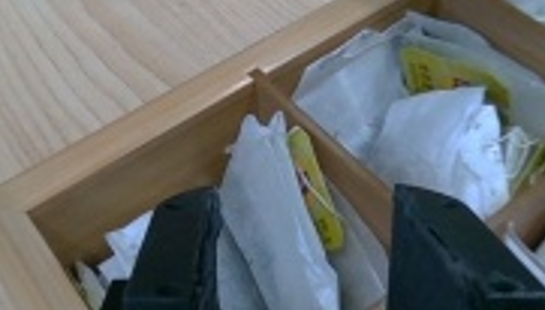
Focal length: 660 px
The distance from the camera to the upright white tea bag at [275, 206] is 0.152 meters.
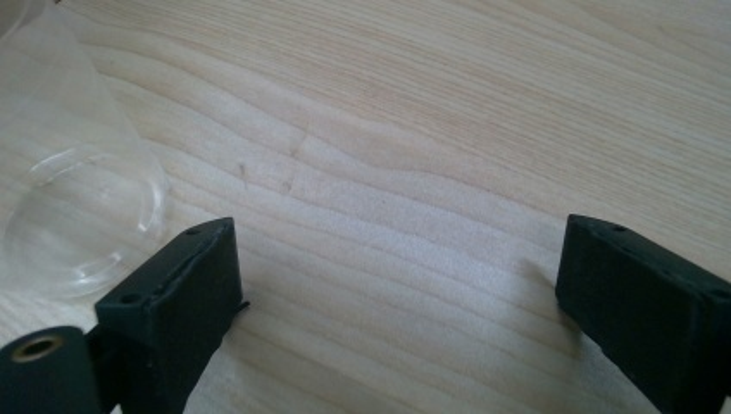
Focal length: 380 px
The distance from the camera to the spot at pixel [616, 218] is 0.110 meters.
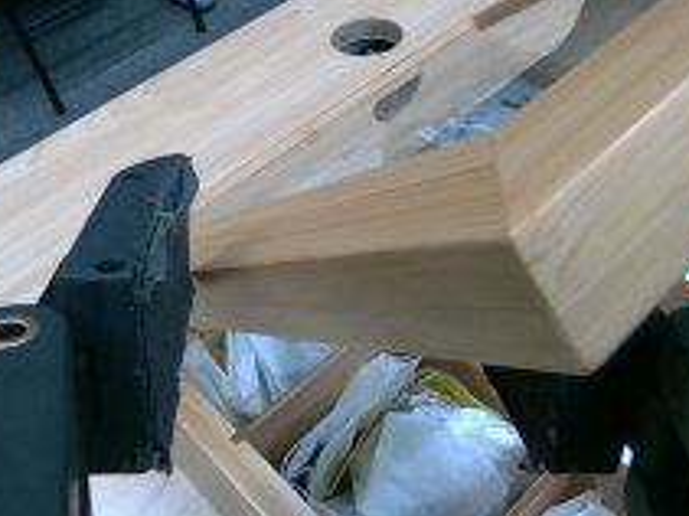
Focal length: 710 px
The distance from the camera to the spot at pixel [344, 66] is 0.470 meters.
